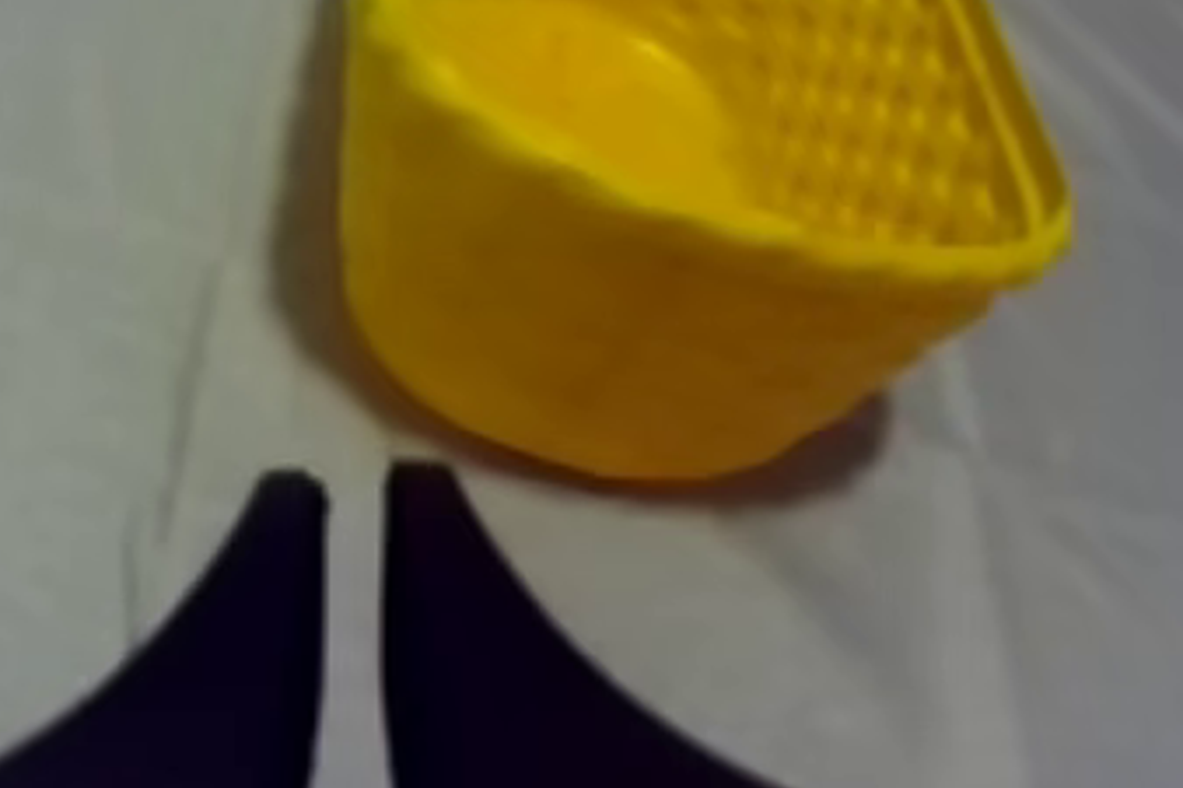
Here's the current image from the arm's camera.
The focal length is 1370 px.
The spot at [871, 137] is 1.9 in above the work surface.
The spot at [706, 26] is 0.7 in above the work surface.
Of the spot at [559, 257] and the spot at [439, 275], the spot at [439, 275] is lower.
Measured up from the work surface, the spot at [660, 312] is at 3.0 in.
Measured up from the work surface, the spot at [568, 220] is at 3.7 in.
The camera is 10.4 in above the work surface.
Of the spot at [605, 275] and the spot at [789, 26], the spot at [789, 26] is lower.
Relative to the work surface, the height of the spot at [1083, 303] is 0.0 in.
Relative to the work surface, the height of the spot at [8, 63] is 0.0 in.
